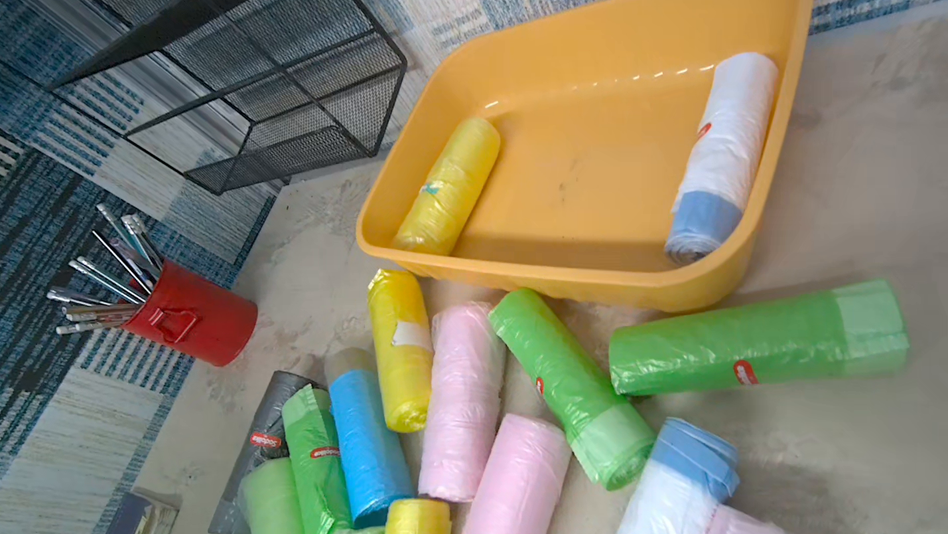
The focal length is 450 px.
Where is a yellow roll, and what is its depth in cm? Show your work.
Pixel: (431, 227)
Edges: (427, 176), (475, 202)
Apparent size = √((475 − 427)² + (202 − 176)²) = 55 px
Physical size ≈ 5.1 cm
Depth = focal length × physical size / apparent size = 450 × 5.1 / 55 = 41.7 cm
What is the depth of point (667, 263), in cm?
33.1
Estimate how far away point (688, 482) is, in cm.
22.7
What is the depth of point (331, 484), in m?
0.351
